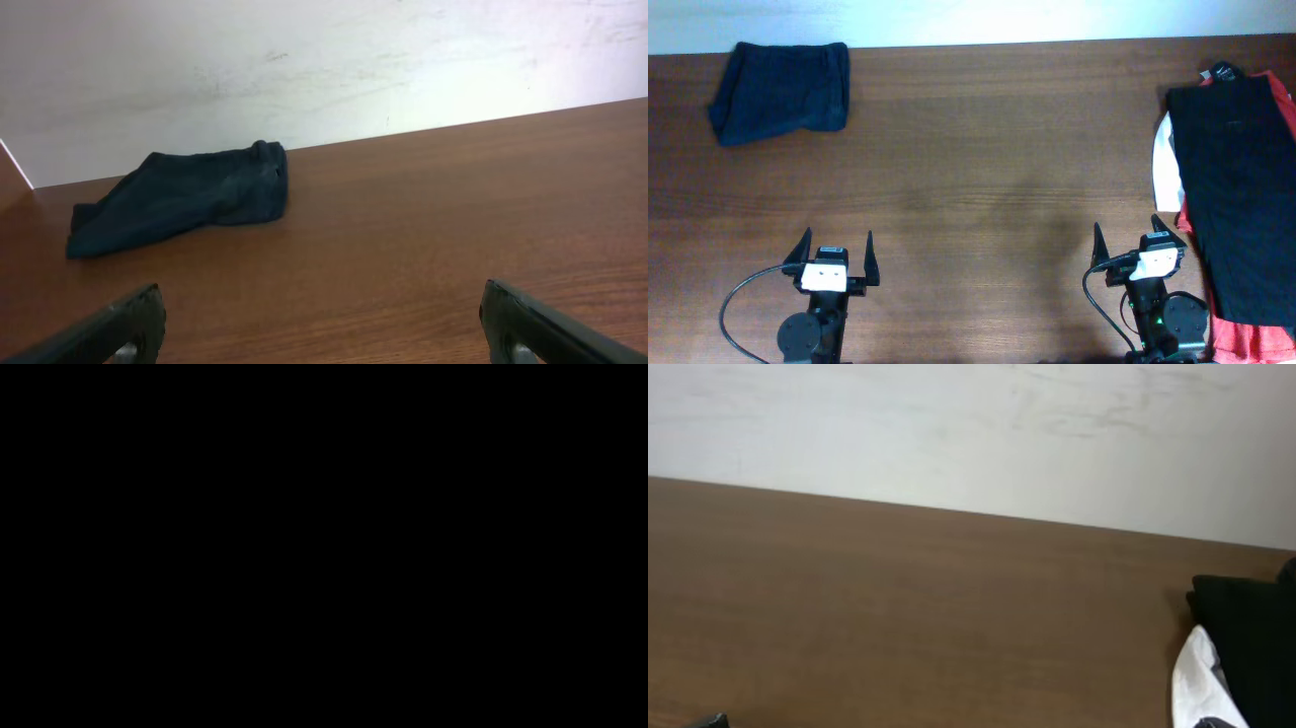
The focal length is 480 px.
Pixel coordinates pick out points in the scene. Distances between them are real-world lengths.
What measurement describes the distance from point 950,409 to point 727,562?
0.987 ft

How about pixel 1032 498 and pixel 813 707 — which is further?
pixel 1032 498

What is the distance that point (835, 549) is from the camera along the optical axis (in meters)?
0.511

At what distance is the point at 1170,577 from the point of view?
520 millimetres

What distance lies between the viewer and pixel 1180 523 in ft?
2.017

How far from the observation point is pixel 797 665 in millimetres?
352

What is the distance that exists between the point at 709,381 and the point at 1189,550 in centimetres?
61.9

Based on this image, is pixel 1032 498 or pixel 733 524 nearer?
pixel 733 524

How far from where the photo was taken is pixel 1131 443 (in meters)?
0.576

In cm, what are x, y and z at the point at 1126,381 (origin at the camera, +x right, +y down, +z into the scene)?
(17.1, -18.3, 54.6)

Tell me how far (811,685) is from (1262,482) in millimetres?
551

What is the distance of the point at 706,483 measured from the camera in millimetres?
639

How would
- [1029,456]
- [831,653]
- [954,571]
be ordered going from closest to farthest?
1. [831,653]
2. [954,571]
3. [1029,456]

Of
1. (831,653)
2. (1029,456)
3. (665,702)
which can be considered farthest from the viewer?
(1029,456)

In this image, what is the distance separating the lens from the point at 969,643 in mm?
389

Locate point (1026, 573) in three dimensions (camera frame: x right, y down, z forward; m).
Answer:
(0.056, 0.029, 0.498)

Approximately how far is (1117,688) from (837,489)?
438 millimetres

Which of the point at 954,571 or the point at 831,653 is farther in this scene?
the point at 954,571

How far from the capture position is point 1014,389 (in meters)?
0.561

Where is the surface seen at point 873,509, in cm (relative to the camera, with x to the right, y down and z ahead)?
(-12.6, -4.7, 61.4)

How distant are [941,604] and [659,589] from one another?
254 mm

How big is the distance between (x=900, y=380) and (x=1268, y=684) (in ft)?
1.557

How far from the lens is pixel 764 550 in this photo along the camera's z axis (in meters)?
0.496
